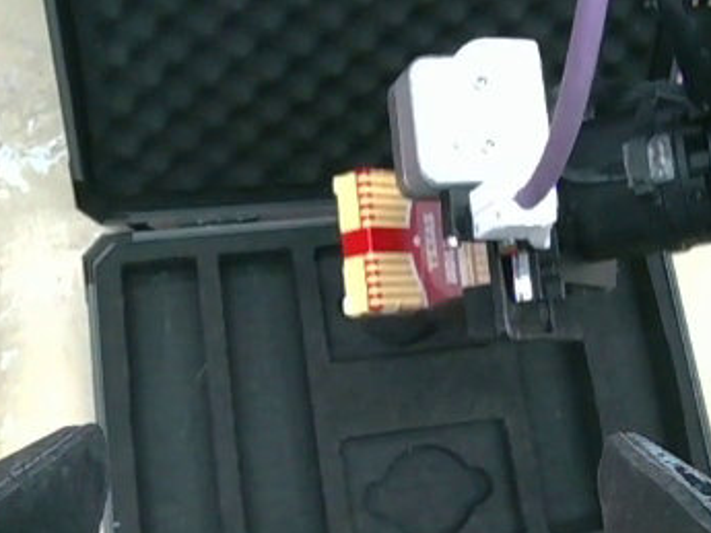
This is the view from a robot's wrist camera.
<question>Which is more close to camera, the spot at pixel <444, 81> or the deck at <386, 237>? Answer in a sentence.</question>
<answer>Weighing the spot at pixel <444, 81> against the deck at <386, 237> for camera distance, the nearer is the spot at pixel <444, 81>.</answer>
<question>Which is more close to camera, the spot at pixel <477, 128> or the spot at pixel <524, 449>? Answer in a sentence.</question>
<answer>Weighing the spot at pixel <477, 128> against the spot at pixel <524, 449> for camera distance, the nearer is the spot at pixel <477, 128>.</answer>
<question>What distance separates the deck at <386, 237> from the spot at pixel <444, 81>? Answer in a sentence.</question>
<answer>The Euclidean distance from the deck at <386, 237> to the spot at pixel <444, 81> measures 0.14 m.</answer>
